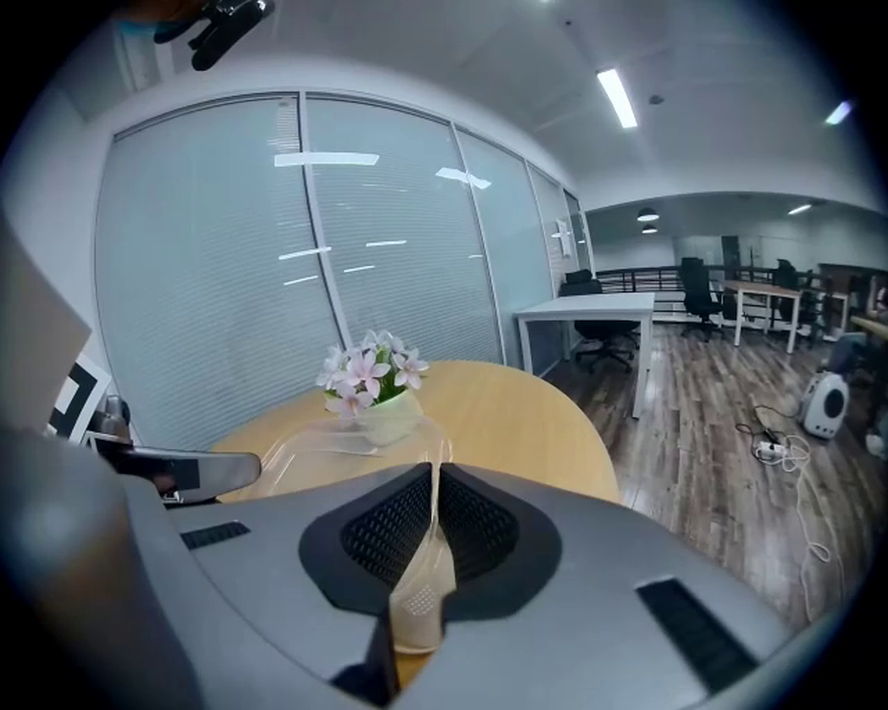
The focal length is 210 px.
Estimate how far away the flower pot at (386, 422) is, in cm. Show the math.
Real size ≈ 11.2 cm
Opposite edges: (365, 433), (420, 405)
Apparent size = √((420 − 365)² + (433 − 405)²) = 62 px
Distance = focal length × real size ÷ apparent size = 210 × 11.2 ÷ 62 = 37.9 cm
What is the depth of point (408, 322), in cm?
109.5
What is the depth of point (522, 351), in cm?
171.1
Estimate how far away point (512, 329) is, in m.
1.639
